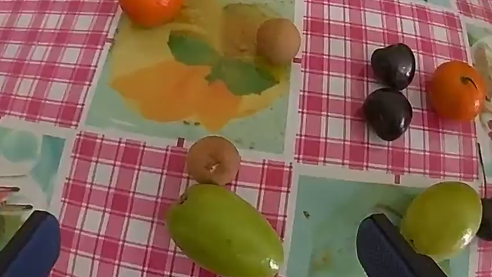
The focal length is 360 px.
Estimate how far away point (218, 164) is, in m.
0.162
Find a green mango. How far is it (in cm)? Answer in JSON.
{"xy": [214, 226], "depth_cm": 14.2}
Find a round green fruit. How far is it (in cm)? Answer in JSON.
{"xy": [439, 223], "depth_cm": 13.4}
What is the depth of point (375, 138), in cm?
18.1
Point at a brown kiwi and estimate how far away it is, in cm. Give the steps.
Position in the image: (214, 160)
Endpoints: (186, 157), (239, 162)
Size in pixels = sqrt((239 - 186)**2 + (162 - 157)**2) = 53 px
Physical size ~ 2.5 cm
Distance from the camera = focal length * physical size / size in pixels = 360 * 2.5 / 53 = 17.0 cm
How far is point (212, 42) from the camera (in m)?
0.210
